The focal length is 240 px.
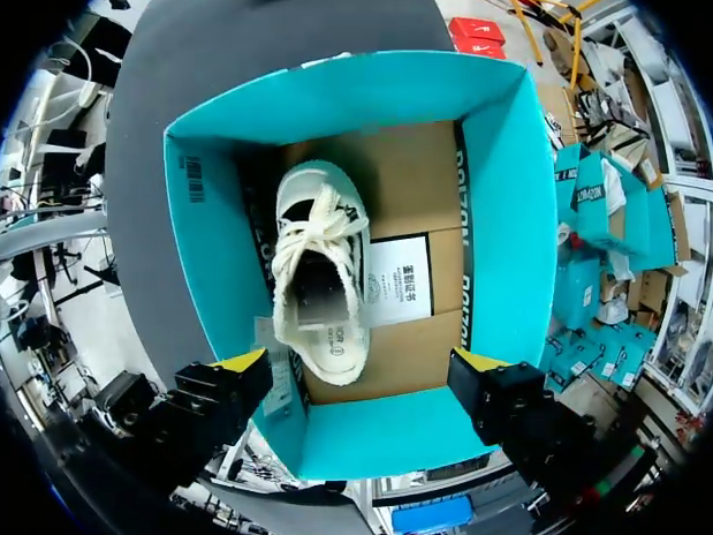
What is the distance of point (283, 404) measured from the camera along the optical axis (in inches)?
10.08

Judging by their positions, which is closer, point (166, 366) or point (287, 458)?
point (287, 458)

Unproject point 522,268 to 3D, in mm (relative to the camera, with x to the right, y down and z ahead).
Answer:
(153, 0, 186)

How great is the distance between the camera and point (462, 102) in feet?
0.59

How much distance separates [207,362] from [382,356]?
1.025ft

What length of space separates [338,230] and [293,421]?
25.6 centimetres

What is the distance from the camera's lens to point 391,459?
0.788 feet

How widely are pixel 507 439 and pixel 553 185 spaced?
0.17 metres

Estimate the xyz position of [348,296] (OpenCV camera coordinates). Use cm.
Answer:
(-0.8, 2.8, 23.3)

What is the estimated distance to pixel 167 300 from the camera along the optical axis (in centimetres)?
32.8

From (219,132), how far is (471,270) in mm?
310

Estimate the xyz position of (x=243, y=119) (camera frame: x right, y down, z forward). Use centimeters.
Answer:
(-9.4, -12.2, 15.7)

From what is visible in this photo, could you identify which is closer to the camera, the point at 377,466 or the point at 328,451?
the point at 377,466

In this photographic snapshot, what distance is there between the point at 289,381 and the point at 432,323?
0.21m

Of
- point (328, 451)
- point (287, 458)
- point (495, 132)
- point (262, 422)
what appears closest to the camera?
point (495, 132)

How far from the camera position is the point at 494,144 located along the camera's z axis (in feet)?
0.61

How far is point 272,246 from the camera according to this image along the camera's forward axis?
295mm

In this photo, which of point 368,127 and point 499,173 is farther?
point 368,127

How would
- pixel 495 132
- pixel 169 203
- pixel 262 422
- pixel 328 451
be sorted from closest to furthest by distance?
pixel 169 203 < pixel 495 132 < pixel 262 422 < pixel 328 451

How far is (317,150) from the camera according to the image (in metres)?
0.27

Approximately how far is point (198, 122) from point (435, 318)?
350mm

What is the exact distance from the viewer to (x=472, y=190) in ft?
0.80

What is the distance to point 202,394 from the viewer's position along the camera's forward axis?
6.5 centimetres
